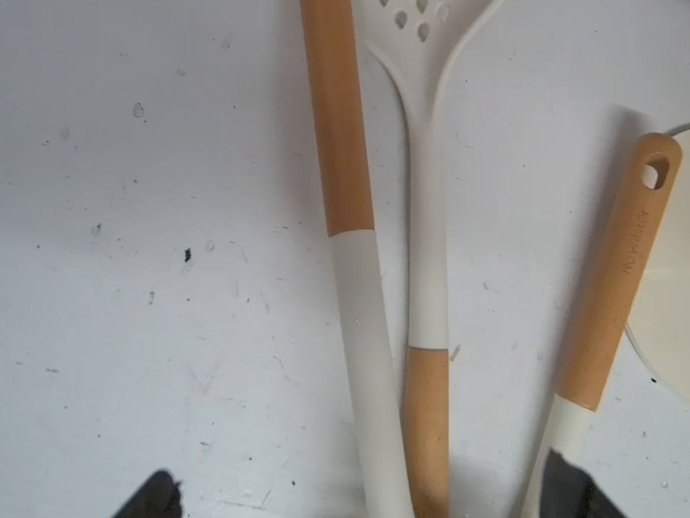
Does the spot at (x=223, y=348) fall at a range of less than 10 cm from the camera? no
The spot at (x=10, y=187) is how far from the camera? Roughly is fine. 20 cm
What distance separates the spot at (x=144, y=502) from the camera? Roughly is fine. 9 cm
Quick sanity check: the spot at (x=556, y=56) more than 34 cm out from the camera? no
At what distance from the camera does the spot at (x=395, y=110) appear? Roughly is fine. 23 cm
